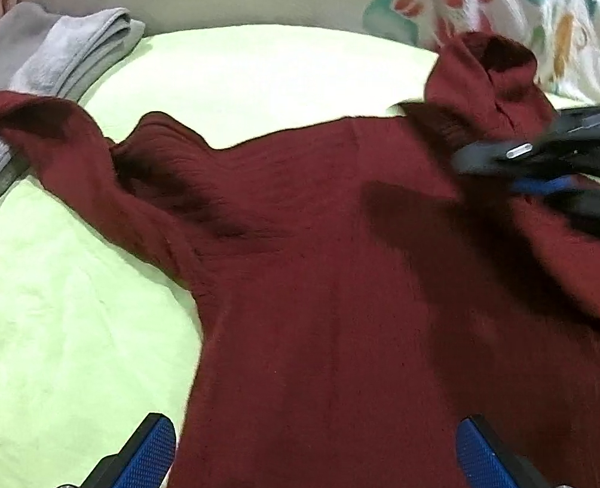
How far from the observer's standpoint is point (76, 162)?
25.7 cm

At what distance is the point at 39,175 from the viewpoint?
10.44 inches

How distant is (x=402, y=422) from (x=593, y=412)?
0.134 metres

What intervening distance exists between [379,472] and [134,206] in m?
0.217

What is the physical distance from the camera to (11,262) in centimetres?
22.4

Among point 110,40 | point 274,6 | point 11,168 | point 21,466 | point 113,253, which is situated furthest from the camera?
point 274,6

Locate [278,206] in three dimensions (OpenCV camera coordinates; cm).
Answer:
(-1.5, -2.6, 25.3)

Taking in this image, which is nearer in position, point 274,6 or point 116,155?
point 116,155

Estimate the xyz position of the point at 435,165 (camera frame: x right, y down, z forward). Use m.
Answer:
(0.111, -0.069, 0.290)

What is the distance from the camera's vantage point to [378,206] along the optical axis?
258 mm

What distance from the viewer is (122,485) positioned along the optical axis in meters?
0.067

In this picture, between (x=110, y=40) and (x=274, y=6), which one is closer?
(x=110, y=40)

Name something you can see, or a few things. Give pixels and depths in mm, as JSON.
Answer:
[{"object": "lime-green bed sheet", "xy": [23, 360], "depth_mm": 177}, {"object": "dark red ribbed knit sweater", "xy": [352, 300], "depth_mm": 208}]

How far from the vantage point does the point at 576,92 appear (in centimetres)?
44.7

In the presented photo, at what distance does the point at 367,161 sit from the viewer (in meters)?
0.287

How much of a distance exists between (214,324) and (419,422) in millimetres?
118

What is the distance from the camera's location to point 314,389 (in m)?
0.170

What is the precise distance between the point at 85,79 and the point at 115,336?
0.328m
